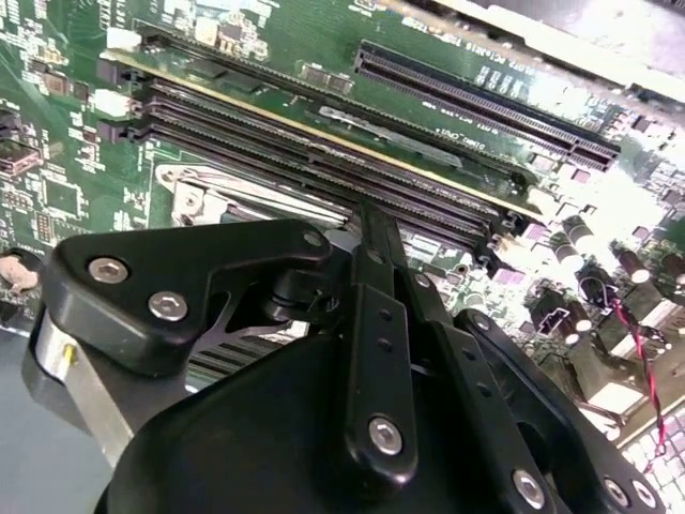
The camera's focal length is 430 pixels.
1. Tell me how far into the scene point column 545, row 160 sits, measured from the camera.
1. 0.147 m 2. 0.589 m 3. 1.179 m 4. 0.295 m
1
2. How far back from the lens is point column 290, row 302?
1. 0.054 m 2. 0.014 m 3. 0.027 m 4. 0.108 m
4
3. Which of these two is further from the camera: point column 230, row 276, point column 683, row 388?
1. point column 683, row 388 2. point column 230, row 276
1
